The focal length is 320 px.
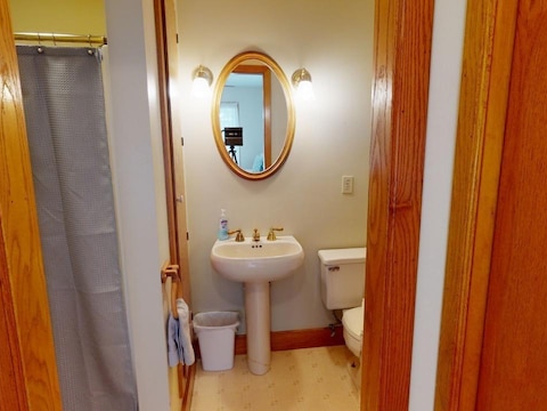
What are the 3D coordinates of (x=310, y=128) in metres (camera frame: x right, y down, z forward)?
(0.26, -0.52, 2.18)

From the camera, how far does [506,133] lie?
1.70 feet

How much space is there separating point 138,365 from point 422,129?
57.5 inches

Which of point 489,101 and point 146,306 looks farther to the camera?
point 146,306

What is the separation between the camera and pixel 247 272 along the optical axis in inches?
75.7

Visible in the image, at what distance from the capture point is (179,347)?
4.95 ft

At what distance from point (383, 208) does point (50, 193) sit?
4.21 ft

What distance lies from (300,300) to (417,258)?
1846 mm

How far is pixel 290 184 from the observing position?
7.26 feet

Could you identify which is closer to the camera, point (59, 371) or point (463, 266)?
point (463, 266)

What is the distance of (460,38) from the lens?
55cm

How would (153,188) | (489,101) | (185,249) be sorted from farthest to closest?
(185,249) → (153,188) → (489,101)

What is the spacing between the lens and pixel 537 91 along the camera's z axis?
47 cm

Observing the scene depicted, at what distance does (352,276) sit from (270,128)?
1144 millimetres

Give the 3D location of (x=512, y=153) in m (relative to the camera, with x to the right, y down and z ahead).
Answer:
(0.40, -0.09, 0.51)

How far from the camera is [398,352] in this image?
64 centimetres

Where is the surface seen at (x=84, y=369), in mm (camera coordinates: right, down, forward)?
(-799, 697, 1434)

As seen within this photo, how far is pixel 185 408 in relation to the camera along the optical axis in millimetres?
1823

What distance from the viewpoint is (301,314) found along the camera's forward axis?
7.82 feet

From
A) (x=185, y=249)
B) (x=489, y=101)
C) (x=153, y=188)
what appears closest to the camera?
(x=489, y=101)

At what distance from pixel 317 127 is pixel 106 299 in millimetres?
1566

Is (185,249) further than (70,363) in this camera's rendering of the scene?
Yes

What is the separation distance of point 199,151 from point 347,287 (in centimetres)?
133
